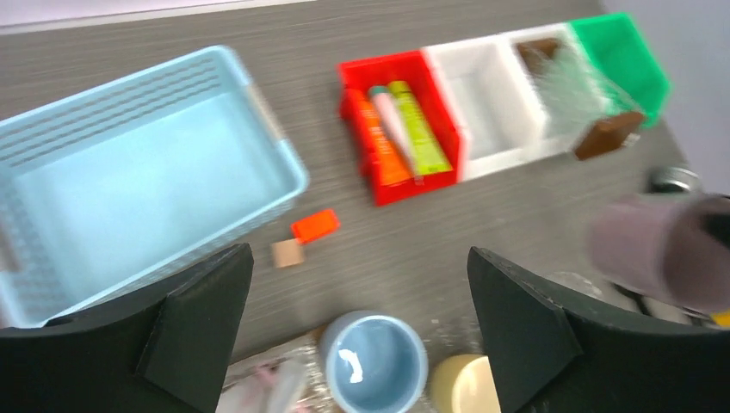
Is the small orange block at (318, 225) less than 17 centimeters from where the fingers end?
No.
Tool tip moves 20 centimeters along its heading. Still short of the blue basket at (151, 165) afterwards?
Yes.
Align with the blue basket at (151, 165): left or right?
left
